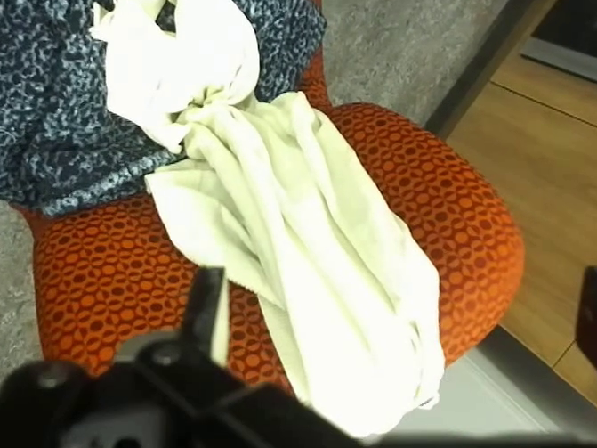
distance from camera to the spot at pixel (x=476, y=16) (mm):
1645
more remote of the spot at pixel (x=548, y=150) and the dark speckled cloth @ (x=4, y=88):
spot at pixel (x=548, y=150)
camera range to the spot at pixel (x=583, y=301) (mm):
161
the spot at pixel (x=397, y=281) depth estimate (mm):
625
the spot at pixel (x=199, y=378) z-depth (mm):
109
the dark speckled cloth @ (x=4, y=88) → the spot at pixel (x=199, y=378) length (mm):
633
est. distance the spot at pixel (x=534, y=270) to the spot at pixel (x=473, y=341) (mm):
780
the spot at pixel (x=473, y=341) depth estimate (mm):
655
